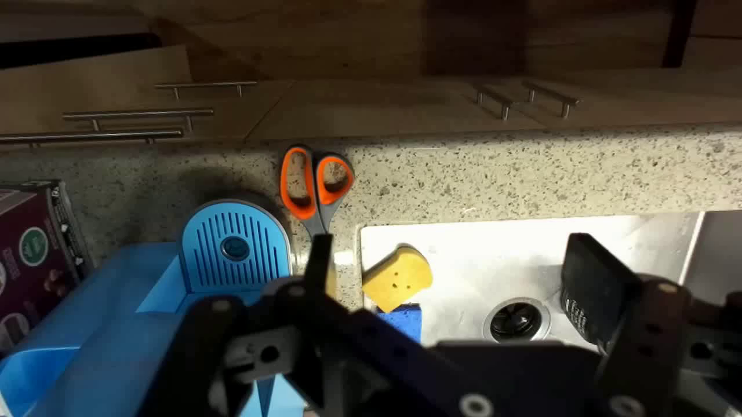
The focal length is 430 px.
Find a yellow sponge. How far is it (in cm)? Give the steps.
Location: (400, 275)
Edges: (371, 299), (424, 259)
Size in the image = √((424 − 371)² + (299 − 259)²) = 66 px
Actual size ≈ 10.6 cm
Depth = focal length × actual size ÷ size in the image = 430 × 10.6 ÷ 66 = 69.1 cm
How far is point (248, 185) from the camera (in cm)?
42.6
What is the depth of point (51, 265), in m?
0.396
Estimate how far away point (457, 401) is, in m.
0.071
